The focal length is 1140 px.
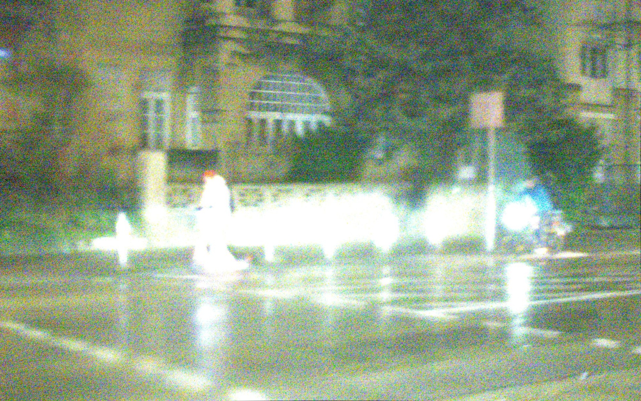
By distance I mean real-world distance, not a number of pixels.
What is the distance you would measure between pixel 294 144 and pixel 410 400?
776 inches

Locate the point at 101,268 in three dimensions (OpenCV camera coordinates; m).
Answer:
(-3.74, 1.23, 19.75)

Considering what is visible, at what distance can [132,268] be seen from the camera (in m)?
19.8

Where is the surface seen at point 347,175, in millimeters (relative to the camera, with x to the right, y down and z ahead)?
(765, -532, 30126)

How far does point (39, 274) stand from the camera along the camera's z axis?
19.1 meters

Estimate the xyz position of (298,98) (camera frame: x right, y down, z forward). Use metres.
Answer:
(-0.58, -2.83, 33.44)

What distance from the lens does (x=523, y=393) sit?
26.7 feet

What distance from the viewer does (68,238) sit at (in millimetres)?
22259

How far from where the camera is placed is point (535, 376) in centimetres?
881

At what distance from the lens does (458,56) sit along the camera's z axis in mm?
28727

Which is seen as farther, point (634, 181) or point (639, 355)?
point (634, 181)

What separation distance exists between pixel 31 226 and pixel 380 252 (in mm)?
7390

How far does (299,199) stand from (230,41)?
5841 millimetres

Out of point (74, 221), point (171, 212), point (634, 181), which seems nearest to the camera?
point (171, 212)

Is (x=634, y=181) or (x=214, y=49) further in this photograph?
(x=634, y=181)

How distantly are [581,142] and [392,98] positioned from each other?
18.6ft

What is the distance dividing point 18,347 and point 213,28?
20.8 metres

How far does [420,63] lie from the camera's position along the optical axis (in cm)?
2760

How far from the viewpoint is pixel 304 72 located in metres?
30.9

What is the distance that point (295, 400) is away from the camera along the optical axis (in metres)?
7.55

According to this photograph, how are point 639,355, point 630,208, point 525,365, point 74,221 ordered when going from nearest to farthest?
point 525,365
point 639,355
point 74,221
point 630,208

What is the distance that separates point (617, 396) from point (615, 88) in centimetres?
3711
